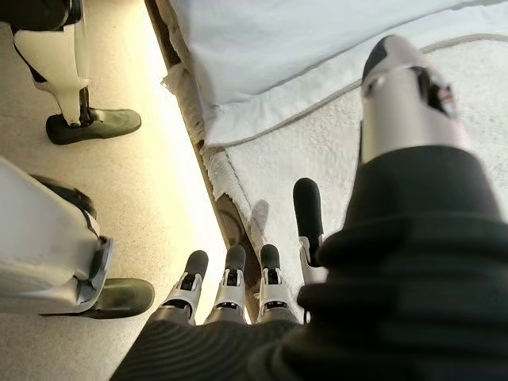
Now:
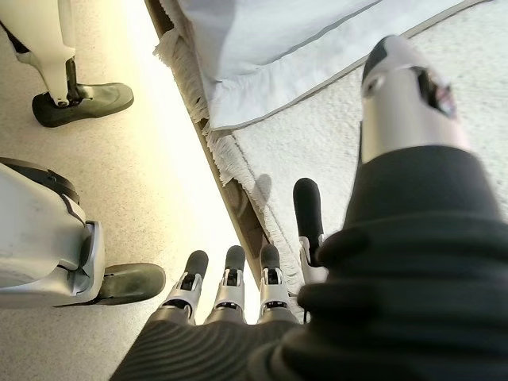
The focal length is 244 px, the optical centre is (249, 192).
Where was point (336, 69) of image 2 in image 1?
[316, 99]
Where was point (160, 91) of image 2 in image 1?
[166, 117]
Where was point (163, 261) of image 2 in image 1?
[154, 277]
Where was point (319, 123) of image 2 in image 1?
[302, 145]
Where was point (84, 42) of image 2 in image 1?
[100, 72]
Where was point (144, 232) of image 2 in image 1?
[137, 247]
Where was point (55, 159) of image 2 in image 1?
[61, 174]
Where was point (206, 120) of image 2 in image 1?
[204, 140]
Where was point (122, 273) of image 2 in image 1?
[111, 286]
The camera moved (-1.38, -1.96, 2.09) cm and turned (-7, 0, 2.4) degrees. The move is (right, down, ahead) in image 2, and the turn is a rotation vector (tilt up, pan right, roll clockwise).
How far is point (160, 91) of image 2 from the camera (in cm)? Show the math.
Match in image 1: (166, 117)
Lens distortion: small
Without the rotation = (166, 117) rotated by (7, 0, -2.4) degrees = (158, 87)
Disparity in y = 87 - 91 = -4 px, too small to triangulate
Depth ≈ 55.8 cm
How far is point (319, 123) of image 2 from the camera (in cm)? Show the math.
Match in image 1: (302, 145)
Lens distortion: small
Without the rotation = (302, 145) rotated by (7, 0, -2.4) degrees = (301, 111)
Disparity in x = 301 - 319 = -18 px
Pixels from centre = 301 - 249 = 52 px
Depth = (focal length × move right - pixels from centre × move ahead) / disparity = (244 × (-1.38) - 52 × 2.09) / (-18) = (-336.72 - 108.68) / (-18) = -445.4 / (-18) = 24.7 cm
